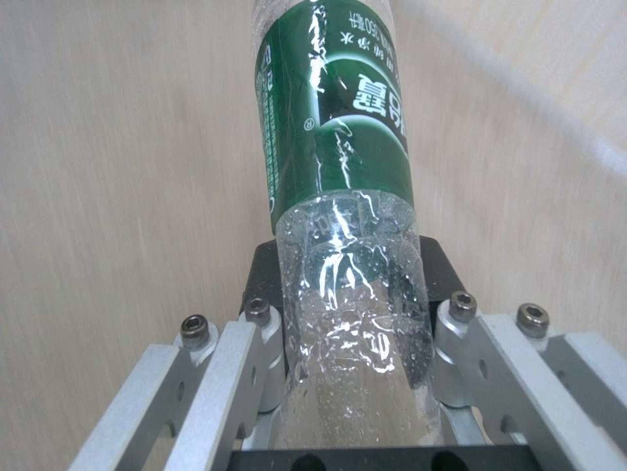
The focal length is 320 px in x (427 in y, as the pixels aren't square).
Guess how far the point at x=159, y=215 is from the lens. ~247 millimetres.
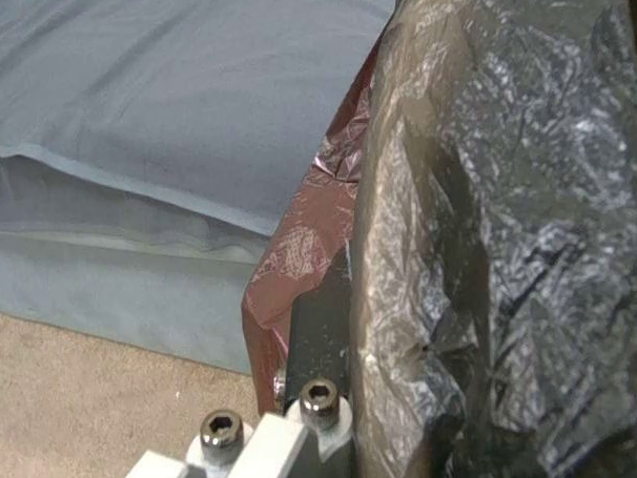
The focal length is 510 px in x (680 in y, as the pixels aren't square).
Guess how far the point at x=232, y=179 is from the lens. ~418 millimetres.
